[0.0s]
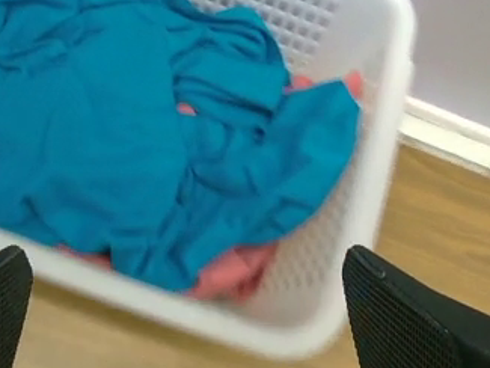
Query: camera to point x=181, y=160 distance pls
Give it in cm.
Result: 36.0 cm
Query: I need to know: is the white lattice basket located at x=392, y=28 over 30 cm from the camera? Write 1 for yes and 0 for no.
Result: 1
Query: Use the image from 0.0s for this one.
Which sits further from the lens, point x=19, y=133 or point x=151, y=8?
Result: point x=151, y=8
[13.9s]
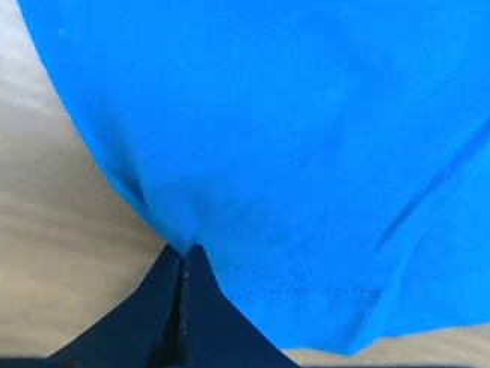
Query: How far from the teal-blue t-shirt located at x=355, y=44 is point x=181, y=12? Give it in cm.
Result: 4.0 cm
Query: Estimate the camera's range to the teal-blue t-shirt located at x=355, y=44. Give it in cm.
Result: 13.5 cm
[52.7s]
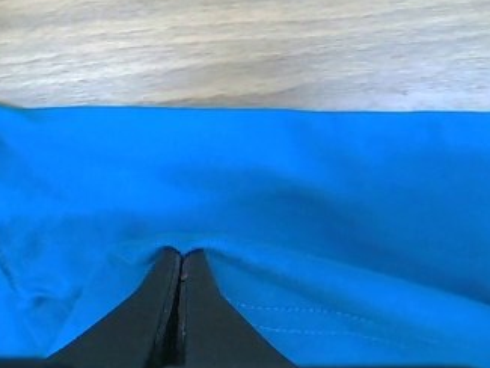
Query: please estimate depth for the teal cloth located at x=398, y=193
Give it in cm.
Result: 23.1 cm
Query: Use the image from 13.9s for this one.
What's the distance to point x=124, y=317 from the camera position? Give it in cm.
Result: 9.6 cm
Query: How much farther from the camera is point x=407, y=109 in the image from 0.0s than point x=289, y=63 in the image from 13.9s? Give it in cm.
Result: 35.9 cm
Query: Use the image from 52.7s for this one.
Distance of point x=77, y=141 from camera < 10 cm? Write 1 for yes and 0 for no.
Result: 0
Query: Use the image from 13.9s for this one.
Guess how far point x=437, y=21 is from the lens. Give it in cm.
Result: 13.4 cm
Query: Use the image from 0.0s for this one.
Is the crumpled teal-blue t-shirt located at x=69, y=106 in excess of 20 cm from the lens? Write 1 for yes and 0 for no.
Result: 1
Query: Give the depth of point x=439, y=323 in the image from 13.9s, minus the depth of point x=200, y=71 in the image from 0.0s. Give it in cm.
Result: -21.3 cm
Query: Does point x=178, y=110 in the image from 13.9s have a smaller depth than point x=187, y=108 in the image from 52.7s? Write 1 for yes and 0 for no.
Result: 1
